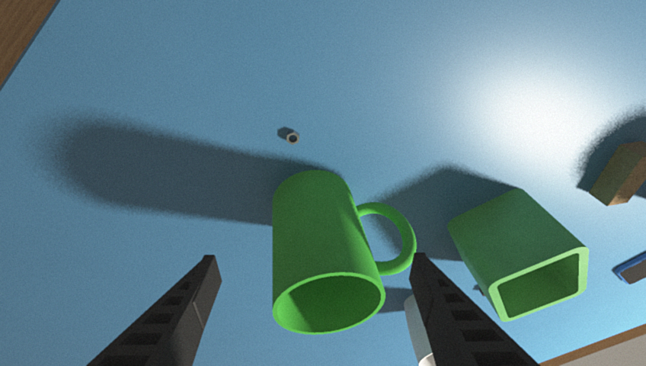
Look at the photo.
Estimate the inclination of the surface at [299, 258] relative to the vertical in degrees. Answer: 0
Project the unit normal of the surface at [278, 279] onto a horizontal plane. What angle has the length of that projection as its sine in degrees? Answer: 90
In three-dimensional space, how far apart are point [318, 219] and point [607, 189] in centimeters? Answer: 31.9
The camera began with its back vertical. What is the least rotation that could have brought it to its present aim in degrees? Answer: 51
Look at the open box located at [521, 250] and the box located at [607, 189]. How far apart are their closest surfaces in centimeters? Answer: 6.5
